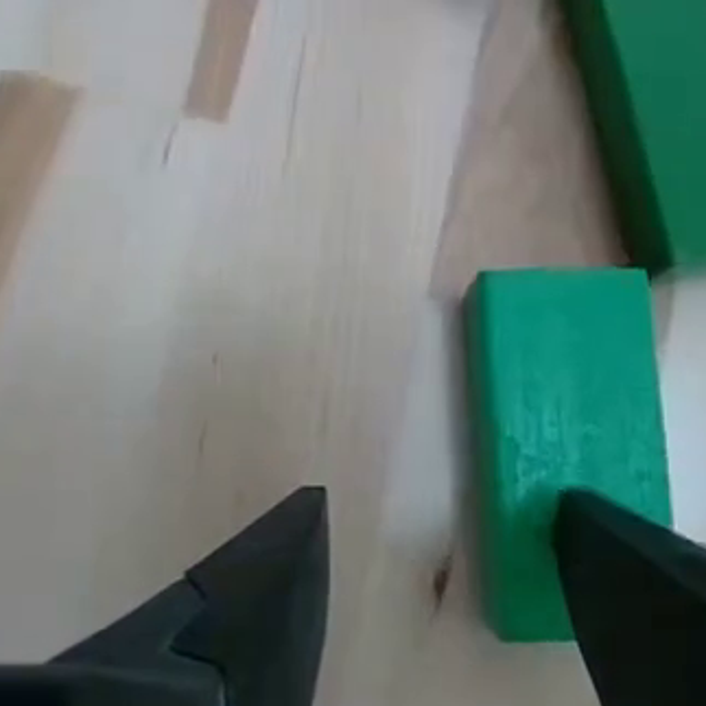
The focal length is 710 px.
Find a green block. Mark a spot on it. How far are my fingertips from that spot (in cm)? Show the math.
Where the fingertips would meet: at (458, 516), depth ≈ 10.9 cm
Green block: at (562, 368), depth ≈ 11.6 cm
Ahead = object depth − fingertip depth = 11.6 − 10.9 = 0.7 cm
Right of the fingertips ≈ 1.8 cm
Down from the fingertips ≈ -2.3 cm
Total distance = √(ahead² + right² + down²) = √(0.7² + 1.8² + (-2.3)²) = 3.0 cm
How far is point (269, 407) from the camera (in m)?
0.13
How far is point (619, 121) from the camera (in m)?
0.13
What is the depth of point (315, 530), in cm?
9.2
